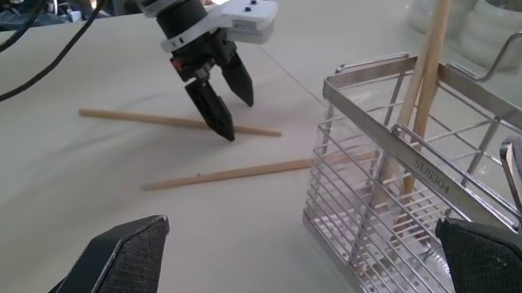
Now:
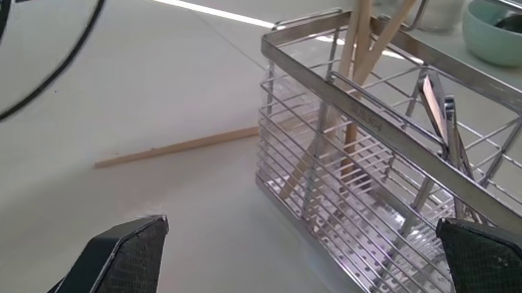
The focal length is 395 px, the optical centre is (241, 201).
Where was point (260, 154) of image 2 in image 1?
[310, 193]
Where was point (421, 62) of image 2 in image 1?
[493, 115]
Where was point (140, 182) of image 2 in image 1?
[186, 209]
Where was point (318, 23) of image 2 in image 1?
[383, 67]
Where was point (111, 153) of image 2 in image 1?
[160, 177]
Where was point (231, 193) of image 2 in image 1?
[276, 229]
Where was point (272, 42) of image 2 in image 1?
[335, 85]
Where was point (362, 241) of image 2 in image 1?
out of view
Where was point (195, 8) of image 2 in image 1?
hidden
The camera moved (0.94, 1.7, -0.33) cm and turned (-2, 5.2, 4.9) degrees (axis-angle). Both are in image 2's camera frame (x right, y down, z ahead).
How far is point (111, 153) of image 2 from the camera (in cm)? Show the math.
Same point in image 1: (160, 177)
Lens distortion: small
With the camera's turn undone = (160, 177) rotated by (2, -5.2, -4.9) degrees = (119, 171)
Disparity in y = 171 − 153 = 18 px
Pixels from centre = 171 − 201 = -30 px
Depth = (focal length × move down − pixels from centre × move ahead) ÷ disparity = (395 × 1.7 − (-30) × (-0.33)) ÷ 18 = (671.5 − 9.9) ÷ 18 = 661.6 ÷ 18 = 36.8 cm
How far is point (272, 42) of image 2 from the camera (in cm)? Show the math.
Same point in image 1: (335, 85)
Lens distortion: small
With the camera's turn undone = (335, 85) rotated by (2, -5.2, -4.9) degrees = (288, 66)
Disparity in y = 66 − 42 = 24 px
Pixels from centre = 66 − 201 = -135 px
Depth = (focal length × move down − pixels from centre × move ahead) ÷ disparity = (395 × 1.7 − (-135) × (-0.33)) ÷ 24 = (671.5 − 44.55) ÷ 24 = 626.95 ÷ 24 = 26.1 cm
